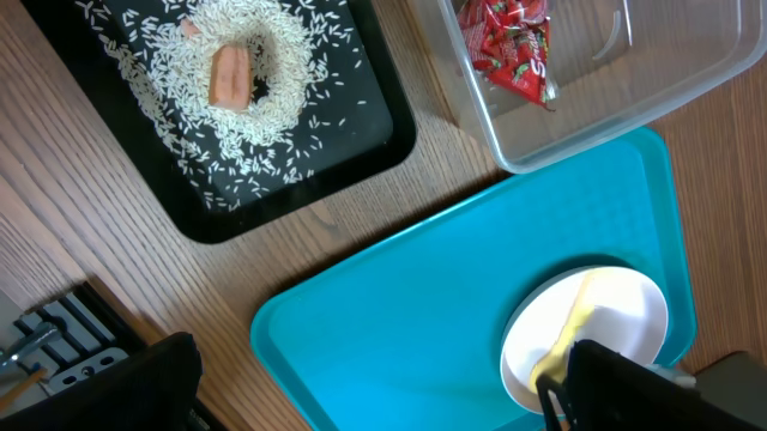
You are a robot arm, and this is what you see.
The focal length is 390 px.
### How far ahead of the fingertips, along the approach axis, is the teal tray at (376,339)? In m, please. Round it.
around 0.22 metres

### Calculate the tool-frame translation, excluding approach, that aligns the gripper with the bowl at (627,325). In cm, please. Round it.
26 centimetres right, 22 centimetres down

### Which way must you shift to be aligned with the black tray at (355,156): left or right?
left

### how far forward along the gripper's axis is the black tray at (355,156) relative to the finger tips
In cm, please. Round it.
around 23 centimetres

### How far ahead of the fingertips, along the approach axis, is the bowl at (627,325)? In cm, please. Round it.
around 26 centimetres

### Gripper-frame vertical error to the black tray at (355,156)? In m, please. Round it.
0.02 metres down

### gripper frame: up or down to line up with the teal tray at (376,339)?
down

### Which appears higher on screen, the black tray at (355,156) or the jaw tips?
the black tray at (355,156)

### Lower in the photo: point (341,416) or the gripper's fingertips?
point (341,416)

